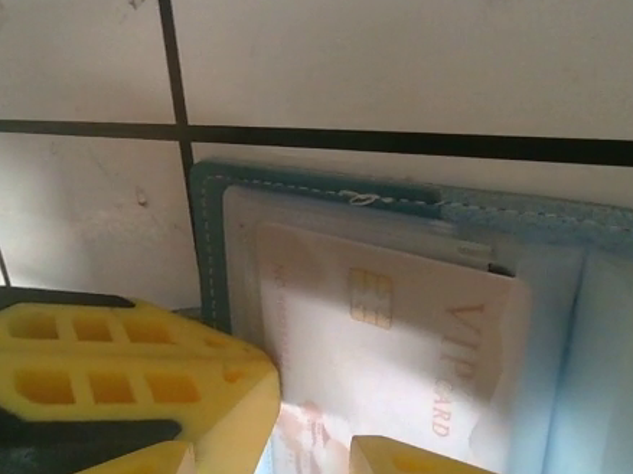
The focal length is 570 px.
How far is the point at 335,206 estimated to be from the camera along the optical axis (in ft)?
0.36

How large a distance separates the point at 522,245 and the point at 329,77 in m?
0.05

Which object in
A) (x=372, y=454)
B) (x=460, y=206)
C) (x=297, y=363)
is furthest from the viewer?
(x=297, y=363)

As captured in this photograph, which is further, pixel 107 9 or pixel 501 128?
pixel 107 9

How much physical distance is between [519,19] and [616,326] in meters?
0.05

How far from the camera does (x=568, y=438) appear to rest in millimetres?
100

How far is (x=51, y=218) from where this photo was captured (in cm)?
17.1

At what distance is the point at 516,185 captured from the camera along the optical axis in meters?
0.10

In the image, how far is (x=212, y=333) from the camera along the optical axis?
0.426 feet

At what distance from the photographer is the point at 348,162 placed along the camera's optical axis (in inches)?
4.47

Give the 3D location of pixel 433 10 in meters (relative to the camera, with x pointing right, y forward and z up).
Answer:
(0.019, 0.096, 0.037)

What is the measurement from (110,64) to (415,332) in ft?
0.31

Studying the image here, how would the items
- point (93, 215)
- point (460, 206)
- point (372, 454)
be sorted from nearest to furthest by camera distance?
point (372, 454) < point (460, 206) < point (93, 215)

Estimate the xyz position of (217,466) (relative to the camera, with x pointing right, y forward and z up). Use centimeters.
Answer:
(-1.8, 10.3, -4.2)

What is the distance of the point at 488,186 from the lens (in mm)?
102

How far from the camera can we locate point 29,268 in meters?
0.19

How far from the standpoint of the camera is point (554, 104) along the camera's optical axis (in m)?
0.09

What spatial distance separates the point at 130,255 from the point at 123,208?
0.01 meters

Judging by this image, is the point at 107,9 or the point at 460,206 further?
the point at 107,9

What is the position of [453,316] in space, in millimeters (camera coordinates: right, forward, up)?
(24, 101, -14)

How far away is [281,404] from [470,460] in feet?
0.15

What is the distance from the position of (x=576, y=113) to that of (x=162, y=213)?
0.10 m

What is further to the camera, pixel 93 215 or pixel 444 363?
pixel 93 215
